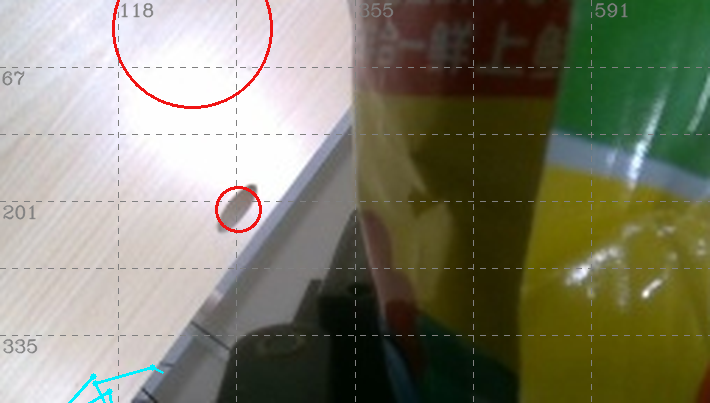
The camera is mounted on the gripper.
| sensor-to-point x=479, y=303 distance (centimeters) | 6 |
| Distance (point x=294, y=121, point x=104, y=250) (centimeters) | 20 |
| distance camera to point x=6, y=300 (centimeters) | 35 |
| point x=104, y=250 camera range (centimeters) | 40 |
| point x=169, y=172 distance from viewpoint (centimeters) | 41 |
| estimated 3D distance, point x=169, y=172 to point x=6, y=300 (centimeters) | 11 |
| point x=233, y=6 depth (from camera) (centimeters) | 35 |
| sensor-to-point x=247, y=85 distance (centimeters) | 43 |
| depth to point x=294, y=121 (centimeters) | 54 |
